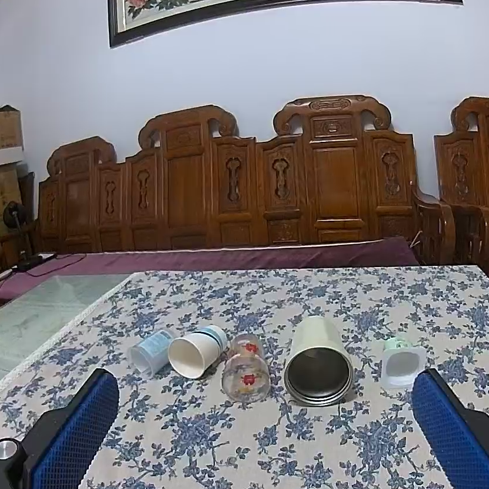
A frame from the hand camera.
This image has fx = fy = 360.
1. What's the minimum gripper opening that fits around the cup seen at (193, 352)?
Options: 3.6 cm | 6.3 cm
6.3 cm
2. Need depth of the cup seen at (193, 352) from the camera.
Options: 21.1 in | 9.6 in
21.1 in
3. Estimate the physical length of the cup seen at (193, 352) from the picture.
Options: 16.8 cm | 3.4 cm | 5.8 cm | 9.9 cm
9.9 cm
